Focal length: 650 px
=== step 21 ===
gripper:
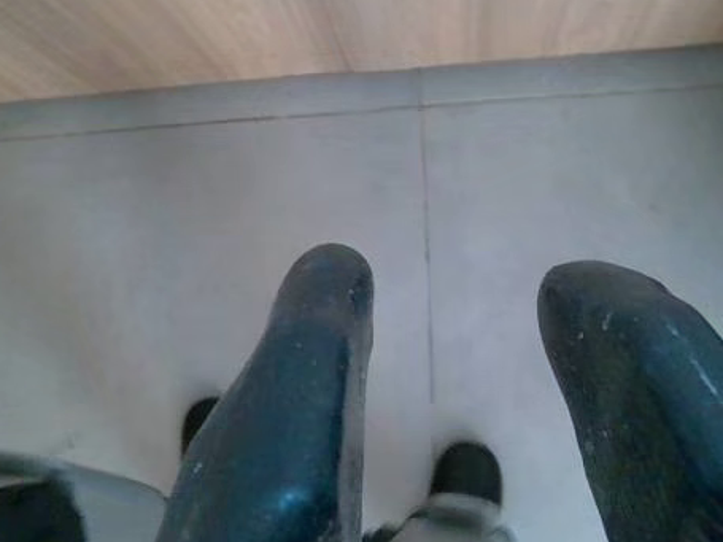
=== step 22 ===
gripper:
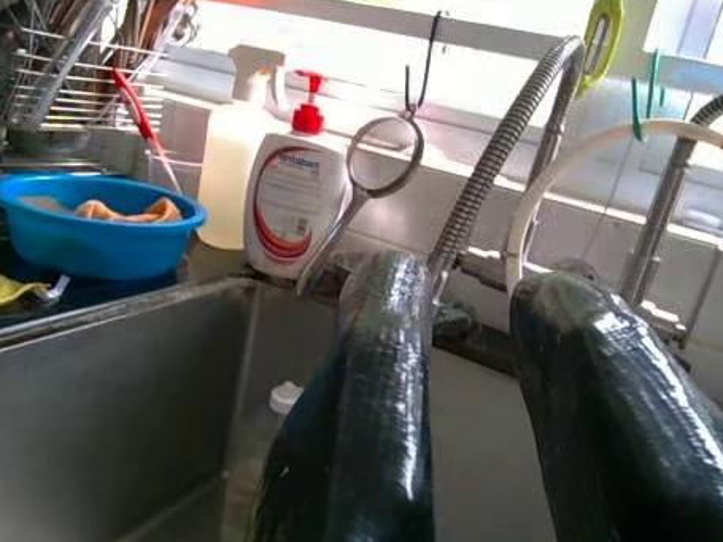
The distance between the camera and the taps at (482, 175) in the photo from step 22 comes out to 356 millimeters.
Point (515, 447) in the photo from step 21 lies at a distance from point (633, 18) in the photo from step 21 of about 396 millimeters.
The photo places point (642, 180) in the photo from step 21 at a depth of 617 millimeters.
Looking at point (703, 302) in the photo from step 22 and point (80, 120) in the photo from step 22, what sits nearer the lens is point (703, 302) in the photo from step 22.
